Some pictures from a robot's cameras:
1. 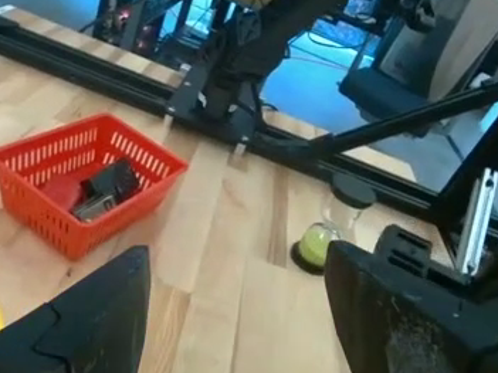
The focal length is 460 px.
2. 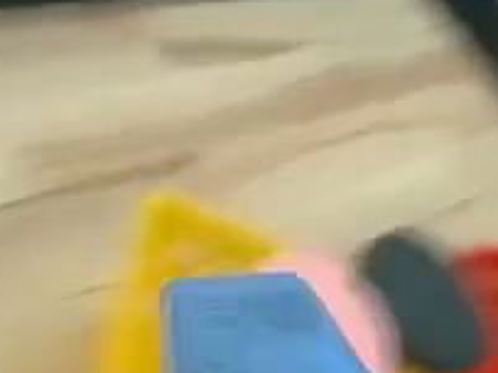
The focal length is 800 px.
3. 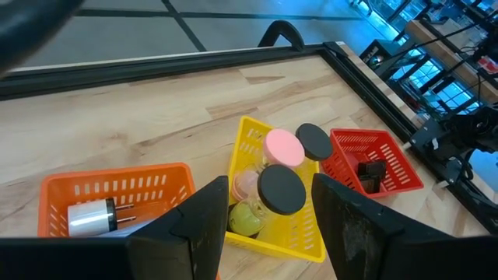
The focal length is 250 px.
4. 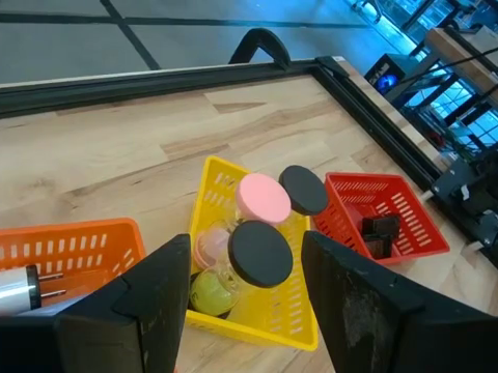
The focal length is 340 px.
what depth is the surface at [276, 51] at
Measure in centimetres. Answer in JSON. {"estimate_cm": 58.3}
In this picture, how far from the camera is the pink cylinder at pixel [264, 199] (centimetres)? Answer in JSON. {"estimate_cm": 24.9}
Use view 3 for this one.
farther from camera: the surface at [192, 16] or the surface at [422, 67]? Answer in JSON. {"estimate": "surface at [422, 67]"}
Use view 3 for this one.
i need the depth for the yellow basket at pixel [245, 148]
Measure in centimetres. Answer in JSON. {"estimate_cm": 34.2}
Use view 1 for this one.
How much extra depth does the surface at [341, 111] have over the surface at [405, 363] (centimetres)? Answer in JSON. {"estimate_cm": 294.3}
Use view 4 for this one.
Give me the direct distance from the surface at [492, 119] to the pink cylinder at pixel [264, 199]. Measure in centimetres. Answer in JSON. {"estimate_cm": 325.3}
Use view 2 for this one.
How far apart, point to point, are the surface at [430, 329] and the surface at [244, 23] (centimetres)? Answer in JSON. {"estimate_cm": 28.6}
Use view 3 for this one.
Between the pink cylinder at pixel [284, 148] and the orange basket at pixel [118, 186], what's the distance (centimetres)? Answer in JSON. {"estimate_cm": 15.7}
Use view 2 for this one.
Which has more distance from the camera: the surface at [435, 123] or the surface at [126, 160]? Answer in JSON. {"estimate": "surface at [435, 123]"}
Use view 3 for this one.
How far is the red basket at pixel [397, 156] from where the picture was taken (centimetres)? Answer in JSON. {"estimate_cm": 43.8}
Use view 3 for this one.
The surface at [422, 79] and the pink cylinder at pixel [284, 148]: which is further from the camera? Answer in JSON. {"estimate": "surface at [422, 79]"}
